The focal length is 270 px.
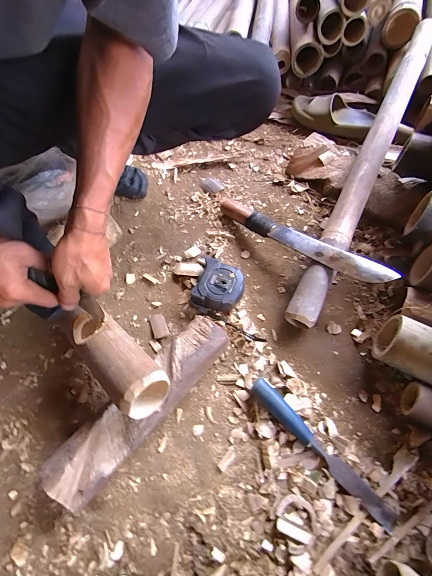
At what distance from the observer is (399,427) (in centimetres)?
37.8

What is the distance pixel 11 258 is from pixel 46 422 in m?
0.237

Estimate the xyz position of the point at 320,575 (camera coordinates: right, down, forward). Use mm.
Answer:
(117, 321, 303)

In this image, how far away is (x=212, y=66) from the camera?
366 millimetres

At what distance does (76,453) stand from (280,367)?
28.7 centimetres

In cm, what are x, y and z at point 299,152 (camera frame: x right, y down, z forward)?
(19.3, -31.3, 61.8)

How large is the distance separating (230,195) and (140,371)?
459 millimetres

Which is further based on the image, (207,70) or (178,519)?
(207,70)

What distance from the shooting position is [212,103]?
380 millimetres

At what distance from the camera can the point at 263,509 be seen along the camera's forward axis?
333mm

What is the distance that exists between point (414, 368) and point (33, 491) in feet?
1.707

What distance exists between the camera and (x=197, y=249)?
52.9 cm

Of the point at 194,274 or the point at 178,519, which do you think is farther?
the point at 194,274

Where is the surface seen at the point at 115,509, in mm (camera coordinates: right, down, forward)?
(-124, 274, 336)

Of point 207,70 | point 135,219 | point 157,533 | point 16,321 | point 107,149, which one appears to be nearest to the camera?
point 107,149

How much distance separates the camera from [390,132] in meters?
0.551

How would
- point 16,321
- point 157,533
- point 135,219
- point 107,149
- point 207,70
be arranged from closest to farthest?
point 107,149 < point 157,533 < point 207,70 < point 16,321 < point 135,219

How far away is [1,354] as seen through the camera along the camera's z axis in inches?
17.25

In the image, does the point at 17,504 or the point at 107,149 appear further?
the point at 17,504

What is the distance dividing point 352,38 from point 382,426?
877 millimetres

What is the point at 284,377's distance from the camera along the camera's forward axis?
1.338 feet

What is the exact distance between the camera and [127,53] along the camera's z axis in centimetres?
27.3

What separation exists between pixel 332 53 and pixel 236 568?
3.732 feet
